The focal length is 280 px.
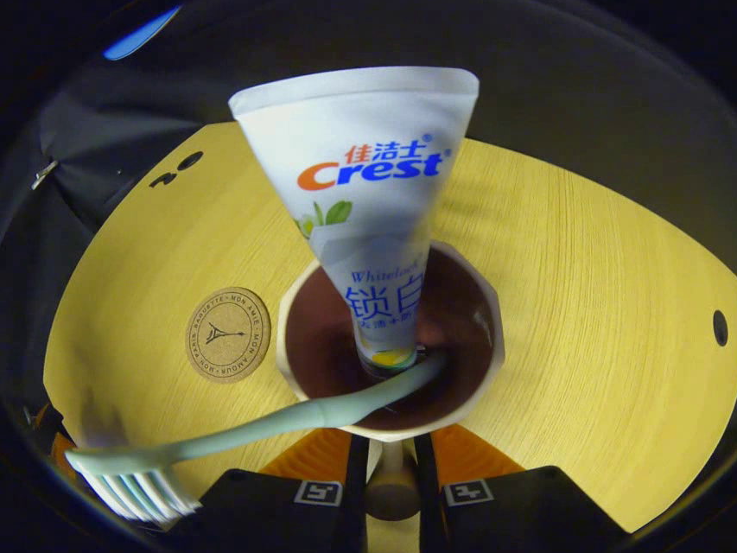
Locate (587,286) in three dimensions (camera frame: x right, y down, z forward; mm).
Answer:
(182, 7, 181)

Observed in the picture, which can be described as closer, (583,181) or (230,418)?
(230,418)

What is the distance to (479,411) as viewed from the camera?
0.154 m

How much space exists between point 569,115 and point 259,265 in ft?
1.106

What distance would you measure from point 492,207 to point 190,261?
311 millimetres

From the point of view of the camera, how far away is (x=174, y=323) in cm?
22.4

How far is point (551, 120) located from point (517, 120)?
0.038 metres

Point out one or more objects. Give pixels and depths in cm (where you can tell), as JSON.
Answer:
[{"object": "pale green toothbrush", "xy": [248, 427]}, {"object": "white toothpaste tube", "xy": [369, 194], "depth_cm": 5.6}, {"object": "coaster", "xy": [227, 335], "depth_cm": 20.8}, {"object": "beige cup", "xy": [493, 350], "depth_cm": 8.7}]

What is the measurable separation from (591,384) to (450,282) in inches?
6.42

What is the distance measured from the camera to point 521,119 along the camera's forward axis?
0.696ft

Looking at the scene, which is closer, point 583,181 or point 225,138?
point 583,181

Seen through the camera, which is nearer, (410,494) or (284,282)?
(410,494)

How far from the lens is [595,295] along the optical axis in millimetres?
176

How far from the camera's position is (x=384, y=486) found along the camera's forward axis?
0.216ft

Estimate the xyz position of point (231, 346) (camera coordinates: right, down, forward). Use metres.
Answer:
(-0.113, 0.063, 0.203)

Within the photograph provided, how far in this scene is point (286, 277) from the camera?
0.225 m

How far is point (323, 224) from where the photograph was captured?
6.2 centimetres

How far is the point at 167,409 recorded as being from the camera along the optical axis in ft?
0.596
